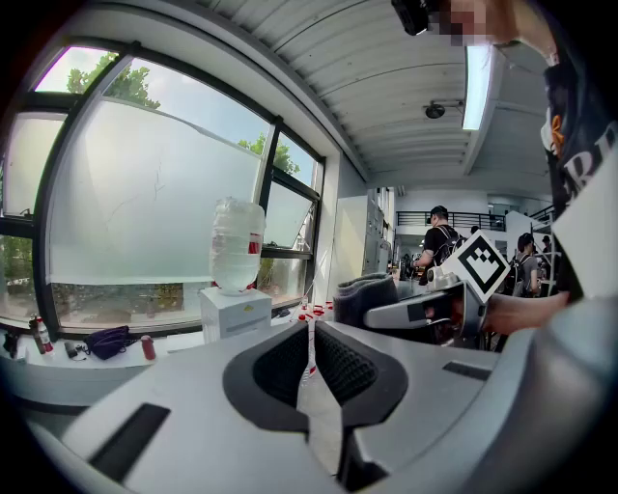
<question>Camera distance of the spot at (307, 123)? Give it in cm.</question>
<answer>I'd say 142.5 centimeters.</answer>
<question>How far does the spot at (370, 301) lie from the point of view of this shot? Give it in cm.</question>
<answer>16.4 centimeters from the camera.</answer>
<question>Tell me the distance between the spot at (333, 138) and the cloth at (364, 295). Give it in cm.</question>
<answer>Roughly 225.6 centimeters in a straight line.</answer>
<question>Estimate depth: the cloth at (364, 295). Give it in cm.</question>
<answer>I'd say 16.3 centimeters.</answer>
<question>In this photo, does the dispenser at (236, 311) lie less than 40 centimeters from the point the shot was taken from?</question>
<answer>no</answer>
<question>How far does the dispenser at (236, 311) sit from the spot at (307, 123)? Give it in cm.</question>
<answer>~198.6 centimeters</answer>
<question>Taking the spot at (376, 337) as the reference, how far behind it is the spot at (333, 138) in depth? Give it in cm.</question>
<answer>165.8 centimeters, approximately.</answer>
